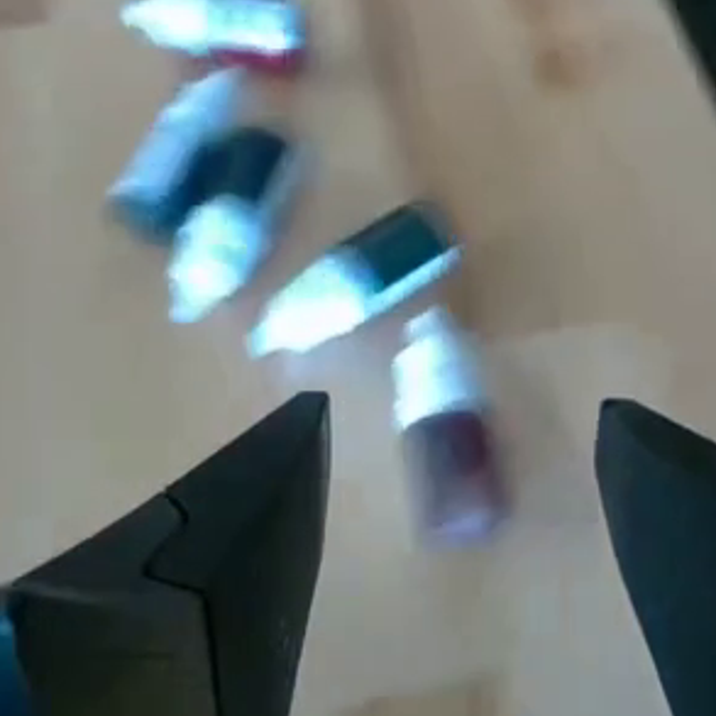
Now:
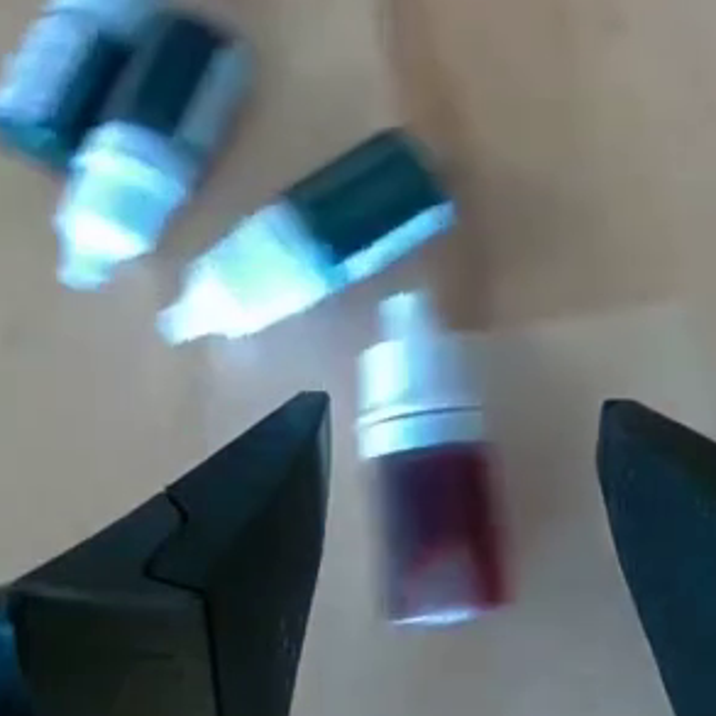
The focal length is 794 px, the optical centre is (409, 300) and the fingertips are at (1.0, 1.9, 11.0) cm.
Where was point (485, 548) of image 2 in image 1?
[491, 483]
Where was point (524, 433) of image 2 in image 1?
[517, 407]
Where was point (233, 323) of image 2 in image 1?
[299, 340]
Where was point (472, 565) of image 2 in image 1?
[482, 495]
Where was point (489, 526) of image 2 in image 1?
[493, 470]
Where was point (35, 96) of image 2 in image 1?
[154, 183]
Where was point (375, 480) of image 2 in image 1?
[410, 440]
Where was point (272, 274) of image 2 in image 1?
[332, 302]
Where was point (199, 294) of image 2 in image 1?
[276, 319]
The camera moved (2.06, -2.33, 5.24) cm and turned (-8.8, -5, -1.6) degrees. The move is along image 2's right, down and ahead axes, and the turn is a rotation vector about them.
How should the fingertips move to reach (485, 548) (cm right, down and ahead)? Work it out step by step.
Match in image 1: (491, 483)
Lens distortion: small
Without the rotation = (491, 483) rotated by (8.8, 5, 1.6) degrees = (556, 363)
Disparity in y = 363 - 548 = -185 px
Pixels from centre = 363 - 300 = 63 px
Depth = (focal length × move down - pixels from centre × move ahead) / disparity = (794 × (-2.33) - 63 × 5.24) / (-185) = (-1850.02 - 330.12) / (-185) = -2180.14 / (-185) = 11.8 cm
Right of the camera = (x - centre x) × depth / focal length = (485 - 409) × 11.8 / 794 = 1.1 cm
Down from the camera = (y - centre y) × depth / focal length = (548 - 300) × 11.8 / 794 = 3.7 cm
From the fingertips = (right, down, depth) - fingertips = (1.1, 3.7, 11.8) - (1.0, 1.9, 11.0) = (0.1, 1.8, 0.8) cm
Between the fingers? no
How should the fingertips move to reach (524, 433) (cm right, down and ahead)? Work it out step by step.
Match in image 1: (517, 407)
Lens distortion: small
Without the rotation = (517, 407) rotated by (8.8, 5, 1.6) degrees = (586, 289)
Disparity in y = 289 - 433 = -144 px
Pixels from centre = 289 - 300 = -11 px
Depth = (focal length × move down - pixels from centre × move ahead) / disparity = (794 × (-2.33) - (-11) × 5.24) / (-144) = (-1850.02 - (-57.64)) / (-144) = -1792.38 / (-144) = 12.4 cm
Right of the camera = (x - centre x) × depth / focal length = (524 - 409) × 12.4 / 794 = 1.8 cm
Down from the camera = (y - centre y) × depth / focal length = (433 - 300) × 12.4 / 794 = 2.1 cm
From the fingertips = (right, down, depth) - fingertips = (1.8, 2.1, 12.4) - (1.0, 1.9, 11.0) = (0.8, 0.2, 1.4) cm
Between the fingers? maybe
